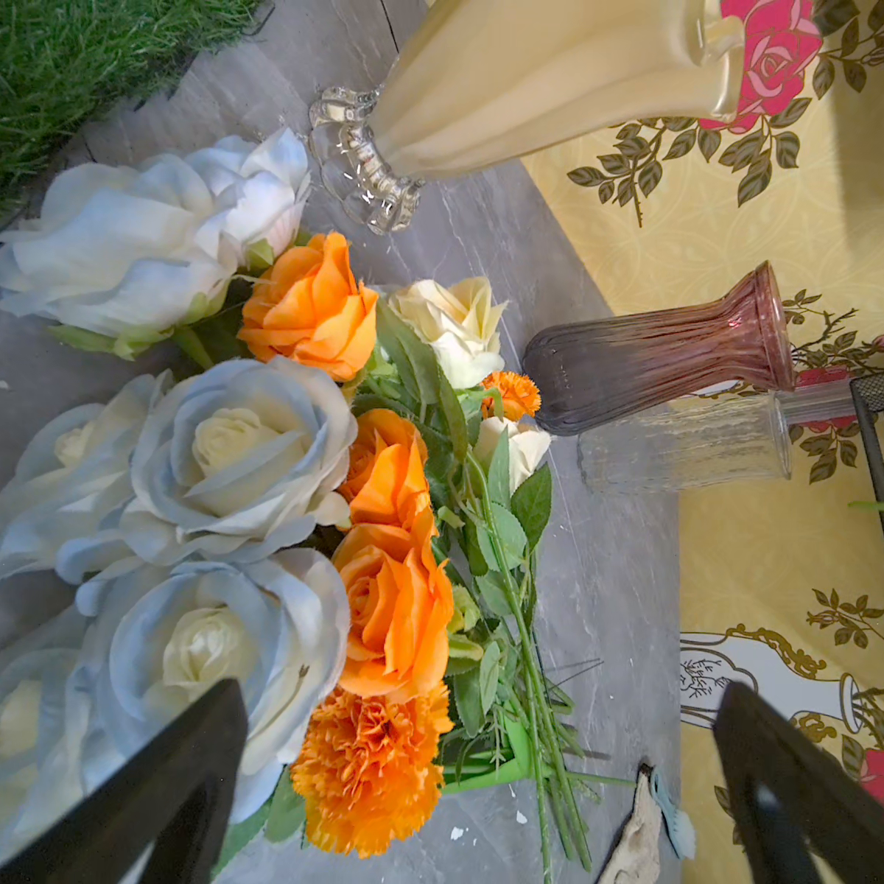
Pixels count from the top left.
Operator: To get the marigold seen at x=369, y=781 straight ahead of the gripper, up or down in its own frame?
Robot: down
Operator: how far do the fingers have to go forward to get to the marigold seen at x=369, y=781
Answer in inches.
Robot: 2.3 in
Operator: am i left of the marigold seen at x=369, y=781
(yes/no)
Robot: no
